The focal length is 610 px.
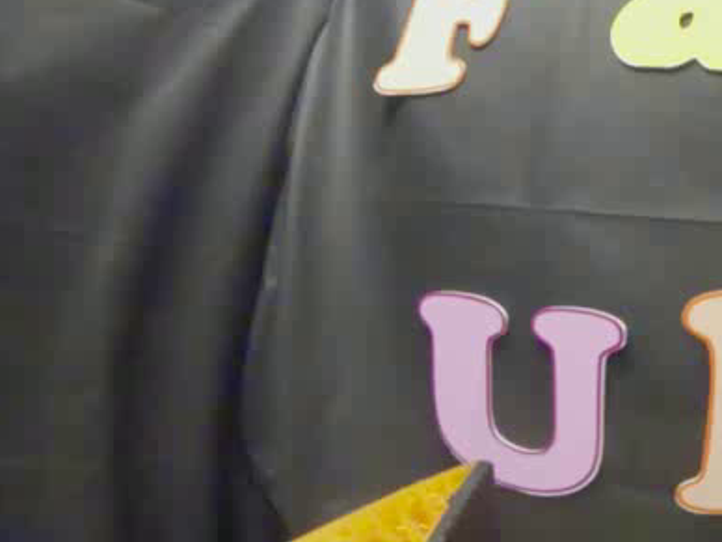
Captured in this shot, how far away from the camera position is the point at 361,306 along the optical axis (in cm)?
102.4

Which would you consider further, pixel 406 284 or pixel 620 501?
pixel 406 284

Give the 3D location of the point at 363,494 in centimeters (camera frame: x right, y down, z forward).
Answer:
(-3.0, 42.3, 98.8)

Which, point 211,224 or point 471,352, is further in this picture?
point 211,224

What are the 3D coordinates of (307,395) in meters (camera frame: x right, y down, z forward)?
(-0.107, 0.243, 1.065)

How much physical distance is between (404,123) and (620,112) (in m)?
0.386

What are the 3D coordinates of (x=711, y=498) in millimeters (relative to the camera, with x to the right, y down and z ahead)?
(403, 345, 629)

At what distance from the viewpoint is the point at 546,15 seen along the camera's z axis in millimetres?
871

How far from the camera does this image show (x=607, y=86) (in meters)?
0.777

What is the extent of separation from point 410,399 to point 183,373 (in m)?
0.403

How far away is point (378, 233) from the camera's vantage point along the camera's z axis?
102.2cm

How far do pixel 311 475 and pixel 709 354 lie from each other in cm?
72.3

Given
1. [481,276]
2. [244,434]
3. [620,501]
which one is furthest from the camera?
[244,434]

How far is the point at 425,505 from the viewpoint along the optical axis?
128mm

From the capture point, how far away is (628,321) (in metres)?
0.726

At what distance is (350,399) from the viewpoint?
1016mm

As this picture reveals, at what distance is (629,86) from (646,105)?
1.75 inches

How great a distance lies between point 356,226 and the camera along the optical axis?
105.4 cm

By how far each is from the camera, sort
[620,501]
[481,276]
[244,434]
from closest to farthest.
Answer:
1. [620,501]
2. [481,276]
3. [244,434]

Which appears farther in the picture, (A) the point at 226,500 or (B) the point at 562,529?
(A) the point at 226,500

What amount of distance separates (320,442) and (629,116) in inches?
31.05

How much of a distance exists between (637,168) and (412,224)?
377 millimetres

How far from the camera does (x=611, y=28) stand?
2.586 ft
